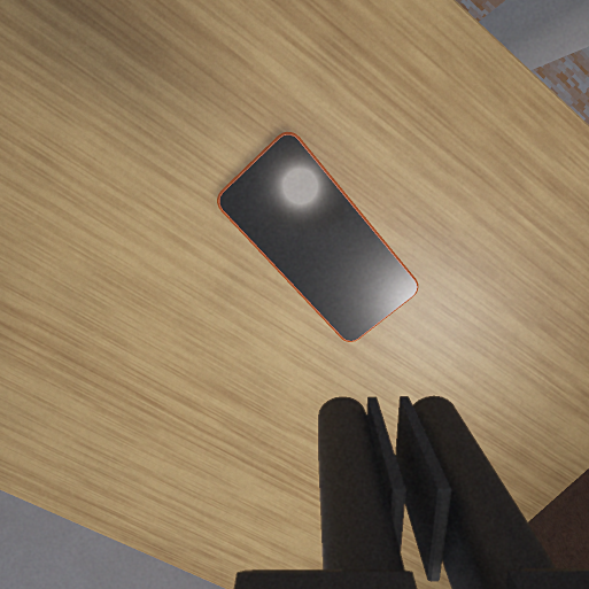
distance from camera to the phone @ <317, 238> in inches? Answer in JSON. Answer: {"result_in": 10.0}
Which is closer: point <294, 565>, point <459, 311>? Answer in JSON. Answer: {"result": "point <459, 311>"}
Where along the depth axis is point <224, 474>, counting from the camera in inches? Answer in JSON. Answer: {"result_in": 13.0}
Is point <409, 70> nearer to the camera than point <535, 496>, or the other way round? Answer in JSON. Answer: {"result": "point <409, 70>"}
